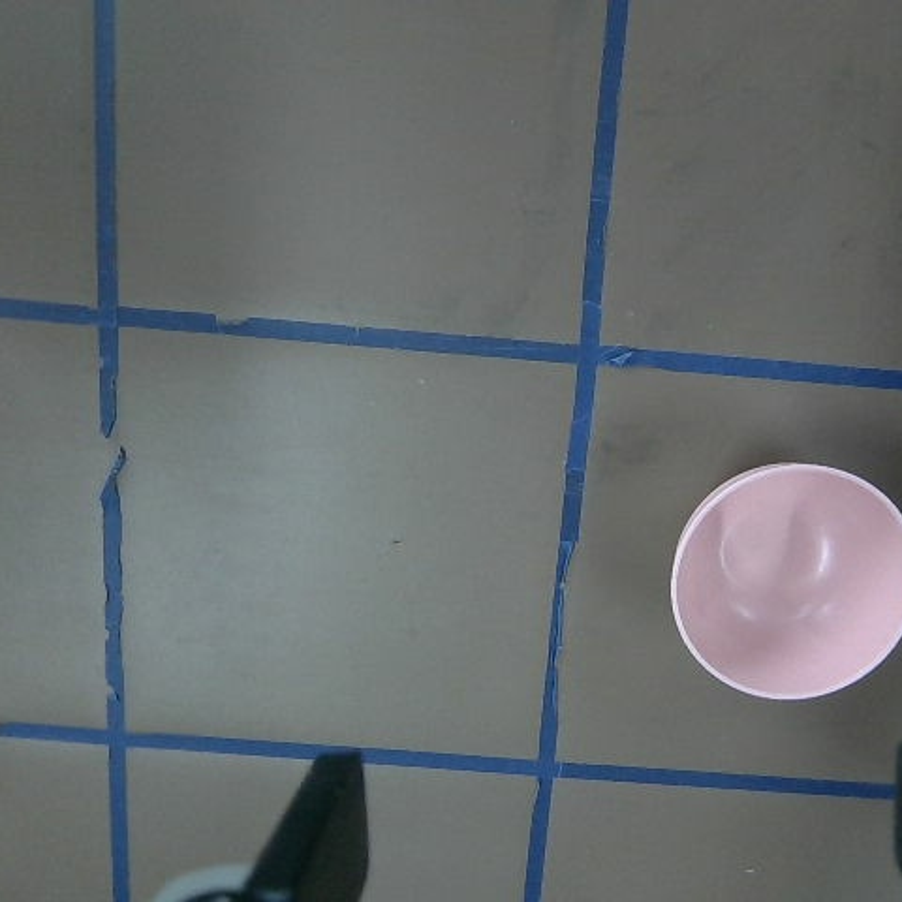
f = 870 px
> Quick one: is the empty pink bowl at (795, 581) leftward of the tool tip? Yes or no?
no
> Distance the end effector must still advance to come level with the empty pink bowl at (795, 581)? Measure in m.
0.306 m
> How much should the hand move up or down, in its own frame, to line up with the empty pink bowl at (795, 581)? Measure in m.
down: 0.043 m
